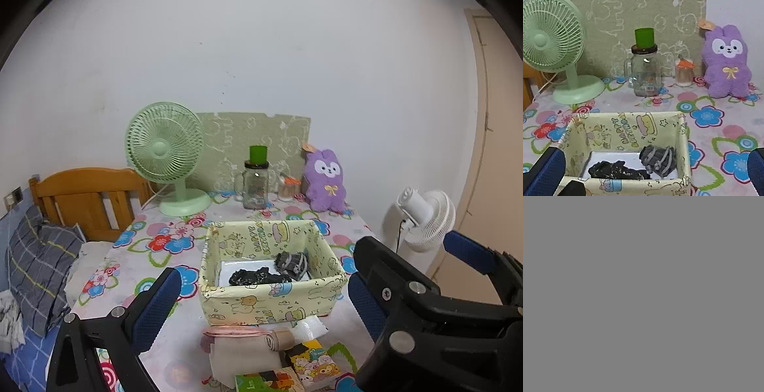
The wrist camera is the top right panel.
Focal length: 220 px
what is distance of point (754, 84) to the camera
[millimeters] about 704 millimeters
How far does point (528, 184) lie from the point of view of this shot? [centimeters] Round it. about 8 centimeters
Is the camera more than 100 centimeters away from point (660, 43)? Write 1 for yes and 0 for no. 0
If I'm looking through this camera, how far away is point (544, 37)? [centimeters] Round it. about 48 centimeters
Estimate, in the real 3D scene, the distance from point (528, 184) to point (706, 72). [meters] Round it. about 0.58 meters
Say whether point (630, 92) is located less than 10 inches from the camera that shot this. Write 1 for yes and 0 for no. 0
